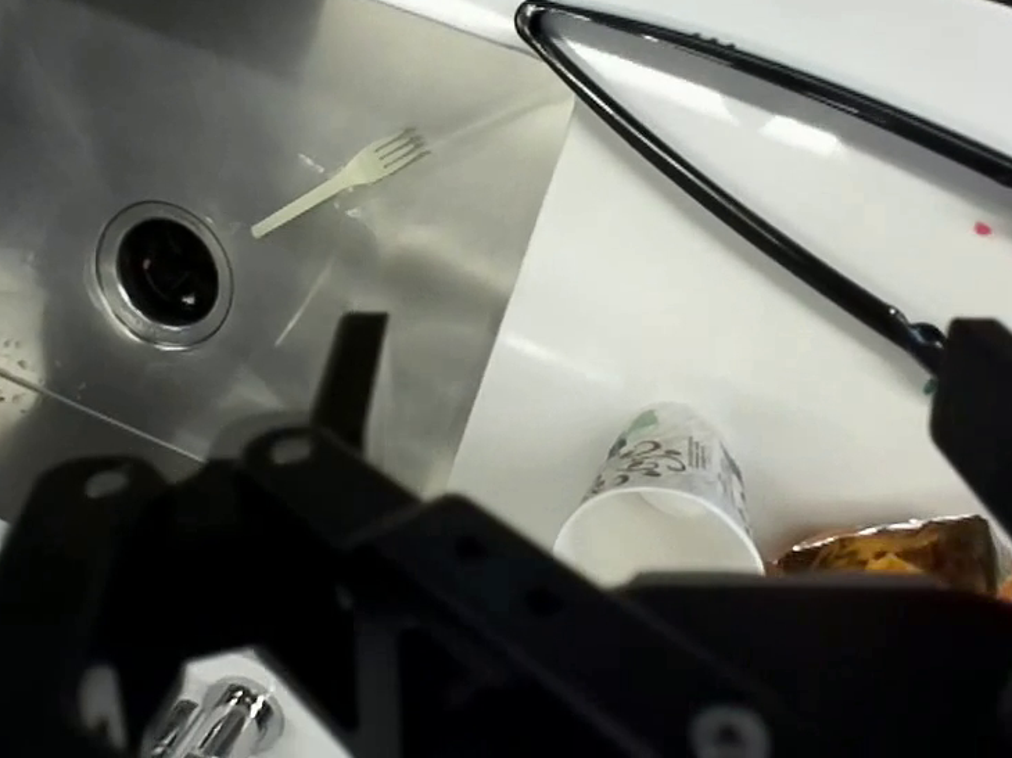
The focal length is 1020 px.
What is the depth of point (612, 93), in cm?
48.2
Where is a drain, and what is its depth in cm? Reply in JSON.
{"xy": [160, 254], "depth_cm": 79.1}
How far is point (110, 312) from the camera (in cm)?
81.7
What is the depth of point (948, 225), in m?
0.460
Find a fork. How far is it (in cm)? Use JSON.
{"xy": [399, 150], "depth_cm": 70.5}
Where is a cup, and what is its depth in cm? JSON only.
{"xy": [659, 520], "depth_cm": 41.8}
